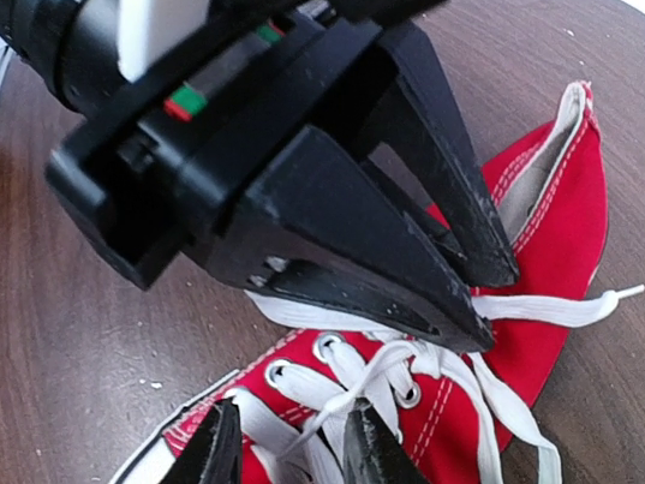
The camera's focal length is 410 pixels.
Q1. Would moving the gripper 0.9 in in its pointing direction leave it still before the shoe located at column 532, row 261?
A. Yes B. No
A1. A

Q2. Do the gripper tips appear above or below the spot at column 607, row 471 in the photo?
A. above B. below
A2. A

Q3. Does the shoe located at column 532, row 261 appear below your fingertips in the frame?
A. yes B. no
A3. B

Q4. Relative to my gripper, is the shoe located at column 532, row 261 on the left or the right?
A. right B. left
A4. A

